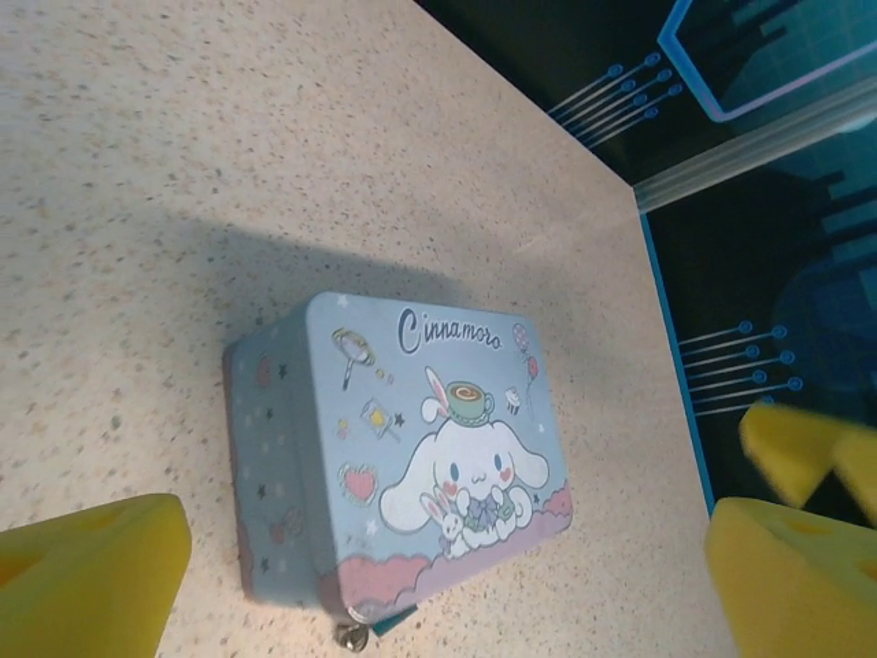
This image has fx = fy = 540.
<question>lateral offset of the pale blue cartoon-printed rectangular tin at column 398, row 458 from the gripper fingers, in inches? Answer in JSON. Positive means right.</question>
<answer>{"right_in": -0.8}</answer>
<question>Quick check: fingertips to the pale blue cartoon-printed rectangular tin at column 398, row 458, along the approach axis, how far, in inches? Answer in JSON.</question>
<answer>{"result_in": 4.2}</answer>
